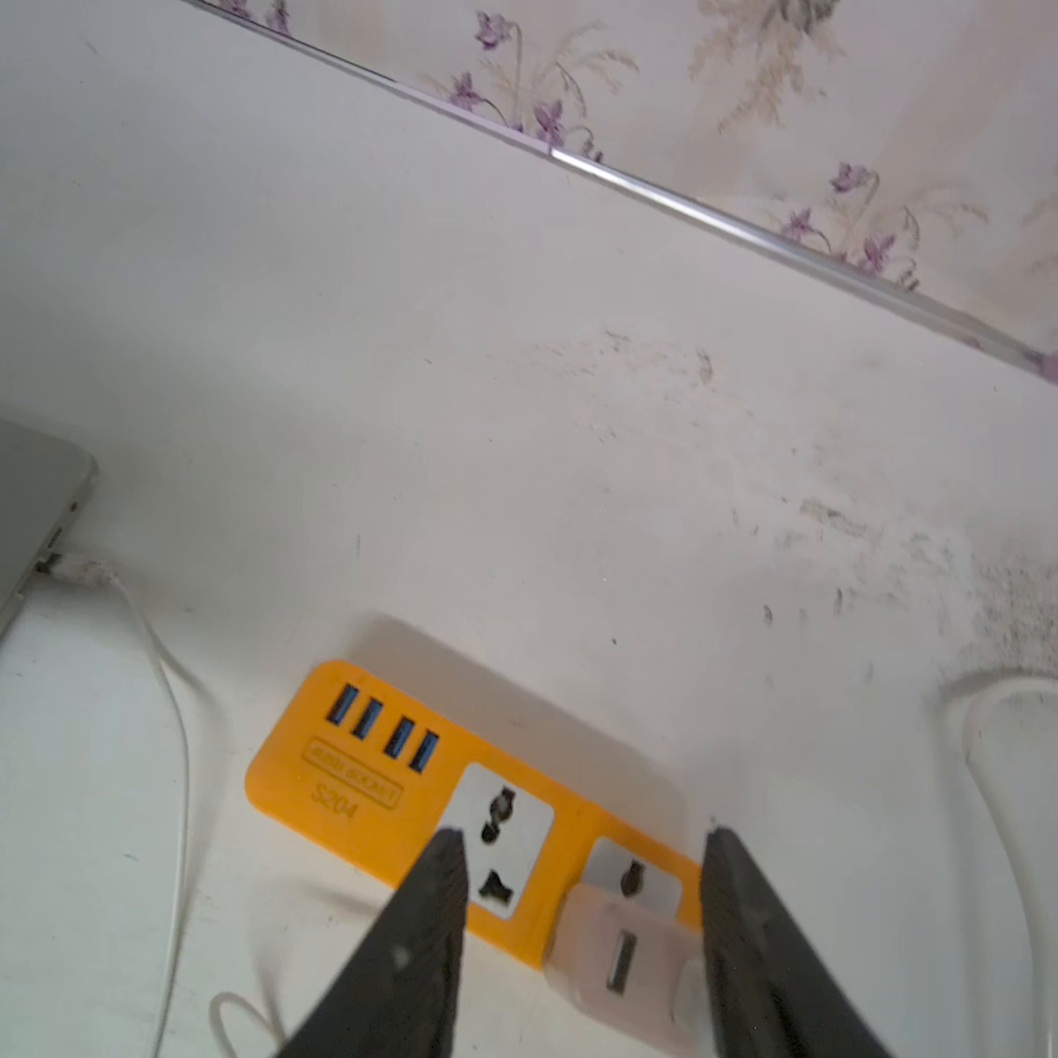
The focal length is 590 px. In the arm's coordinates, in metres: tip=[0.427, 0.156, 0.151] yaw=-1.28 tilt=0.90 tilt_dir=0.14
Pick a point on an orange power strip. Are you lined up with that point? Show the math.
Orange power strip: at (355, 778)
Where the gripper would land if lowered straight down: (507, 839)
Offset right in the image ~ -0.050 m
Offset up in the image ~ 0.016 m
Image right, in the arm's axes = (cos(yaw), sin(yaw)) = (cos(-1.28), sin(-1.28)) = (0.287, -0.958)
Image up, in the arm's axes = (-sin(yaw), cos(yaw)) = (0.958, 0.287)
Move = offset right * image right + offset up * image up = -0.050 * (0.287, -0.958) + 0.016 * (0.958, 0.287) = (0.001, 0.052) m
New position = tip + move = (0.427, 0.156) + (0.001, 0.052) = (0.428, 0.208) m
Length of the move = sqrt(0.001**2 + 0.052**2) = 0.052 m
Lined up (within 0.02 m)? 0.052 >= 0.02, so no
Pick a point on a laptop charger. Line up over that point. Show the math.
Laptop charger: at (626, 953)
Where the gripper would land if lowered straight down: (507, 839)
Offset right in the image ~ 0.028 m
Offset up in the image ~ -0.023 m
Image right, in the arm's axes = (cos(yaw), sin(yaw)) = (cos(-1.28), sin(-1.28)) = (0.287, -0.958)
Image up, in the arm's axes = (-sin(yaw), cos(yaw)) = (0.958, 0.287)
Move = offset right * image right + offset up * image up = 0.028 * (0.287, -0.958) + (-0.023) * (0.958, 0.287) = (-0.014, -0.033) m
New position = tip + move = (0.427, 0.156) + (-0.014, -0.033) = (0.413, 0.123) m
Length of the move = sqrt((-0.014)**2 + (-0.033)**2) = 0.036 m
Lined up before moving (within 0.02 m)? 0.036 >= 0.02, so no
